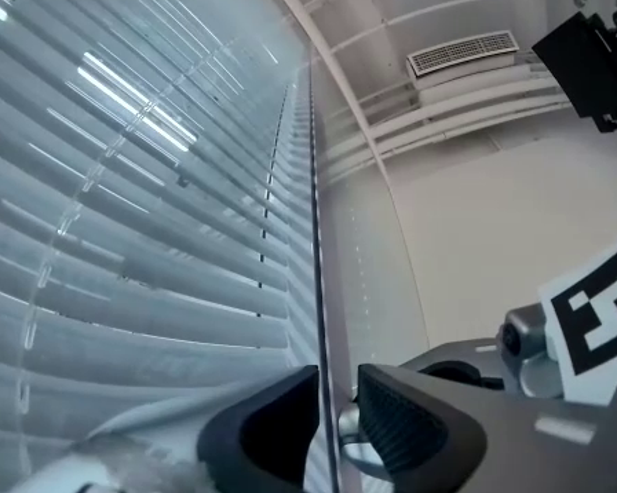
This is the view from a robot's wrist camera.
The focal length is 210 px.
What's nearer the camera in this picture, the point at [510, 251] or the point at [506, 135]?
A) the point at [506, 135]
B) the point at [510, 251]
B) the point at [510, 251]
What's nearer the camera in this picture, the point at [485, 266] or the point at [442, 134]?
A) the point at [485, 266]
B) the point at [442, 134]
A) the point at [485, 266]
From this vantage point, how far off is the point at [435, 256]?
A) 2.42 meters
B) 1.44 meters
B) 1.44 meters
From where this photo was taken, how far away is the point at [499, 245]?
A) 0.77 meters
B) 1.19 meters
B) 1.19 meters
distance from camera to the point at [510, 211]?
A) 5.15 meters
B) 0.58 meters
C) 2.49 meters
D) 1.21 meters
D) 1.21 meters
